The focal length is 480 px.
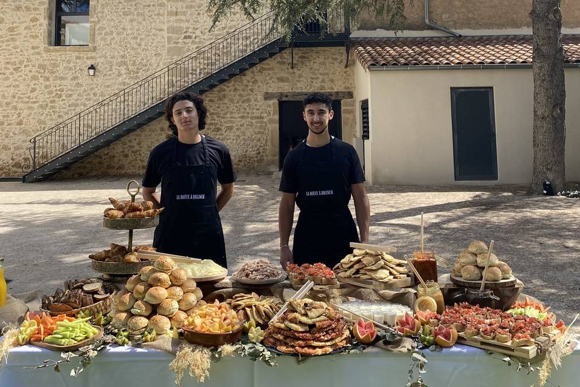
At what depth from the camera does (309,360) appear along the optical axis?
6.17 ft

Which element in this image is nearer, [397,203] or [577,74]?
[397,203]

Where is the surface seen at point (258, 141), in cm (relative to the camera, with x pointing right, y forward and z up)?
(-105, 1605, 176)

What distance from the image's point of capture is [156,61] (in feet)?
53.0

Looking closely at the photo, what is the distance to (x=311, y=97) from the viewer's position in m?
2.89

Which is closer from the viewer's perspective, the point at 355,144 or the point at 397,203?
the point at 397,203

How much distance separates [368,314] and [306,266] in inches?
19.9

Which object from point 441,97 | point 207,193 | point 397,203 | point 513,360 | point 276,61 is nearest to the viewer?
point 513,360

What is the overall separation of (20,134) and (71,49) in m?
3.37

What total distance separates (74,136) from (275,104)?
6977 millimetres

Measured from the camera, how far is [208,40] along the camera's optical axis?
16203mm

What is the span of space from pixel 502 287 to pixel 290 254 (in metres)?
1.29

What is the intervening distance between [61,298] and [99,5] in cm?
1649

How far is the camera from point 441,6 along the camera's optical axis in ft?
50.4

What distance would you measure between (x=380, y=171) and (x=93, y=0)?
1146 centimetres

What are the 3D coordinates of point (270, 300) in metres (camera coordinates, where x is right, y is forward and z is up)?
(-0.09, 2.29, -0.52)

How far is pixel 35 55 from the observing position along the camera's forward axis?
53.2ft

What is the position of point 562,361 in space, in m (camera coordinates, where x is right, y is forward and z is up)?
(1.11, 1.93, -0.68)

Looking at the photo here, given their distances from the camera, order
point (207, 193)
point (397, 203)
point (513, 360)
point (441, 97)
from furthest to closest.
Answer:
point (441, 97) > point (397, 203) > point (207, 193) > point (513, 360)

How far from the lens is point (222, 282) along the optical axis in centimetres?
255

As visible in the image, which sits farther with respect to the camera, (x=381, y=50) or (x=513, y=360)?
(x=381, y=50)

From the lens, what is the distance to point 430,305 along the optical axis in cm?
221

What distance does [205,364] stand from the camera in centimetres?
183
